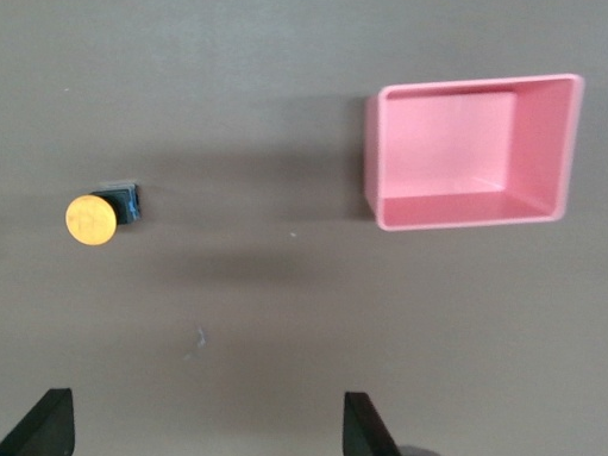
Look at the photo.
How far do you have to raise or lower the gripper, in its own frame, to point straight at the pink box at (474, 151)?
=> up 0.106 meters
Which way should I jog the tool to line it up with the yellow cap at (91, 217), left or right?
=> left
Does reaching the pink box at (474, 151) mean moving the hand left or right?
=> right
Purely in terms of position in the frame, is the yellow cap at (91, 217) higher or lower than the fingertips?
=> higher
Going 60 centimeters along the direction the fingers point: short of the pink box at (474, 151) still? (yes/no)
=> no
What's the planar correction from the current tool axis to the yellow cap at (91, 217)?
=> left 0.103 meters, then up 0.052 meters
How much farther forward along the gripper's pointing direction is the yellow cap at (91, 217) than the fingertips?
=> roughly 0.193 meters
